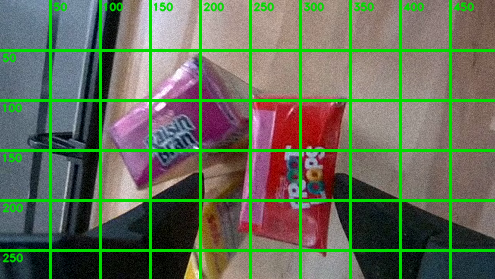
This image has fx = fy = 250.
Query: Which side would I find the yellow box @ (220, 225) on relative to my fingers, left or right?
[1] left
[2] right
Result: 1
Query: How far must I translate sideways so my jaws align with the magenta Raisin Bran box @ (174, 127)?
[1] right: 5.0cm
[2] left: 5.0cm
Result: 2
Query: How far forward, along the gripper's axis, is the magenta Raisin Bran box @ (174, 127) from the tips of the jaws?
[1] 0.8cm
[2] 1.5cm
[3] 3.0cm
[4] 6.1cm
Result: 3
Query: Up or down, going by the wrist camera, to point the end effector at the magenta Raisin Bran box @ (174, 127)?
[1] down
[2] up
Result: 2
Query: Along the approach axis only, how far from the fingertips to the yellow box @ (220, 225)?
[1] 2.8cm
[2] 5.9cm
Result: 1
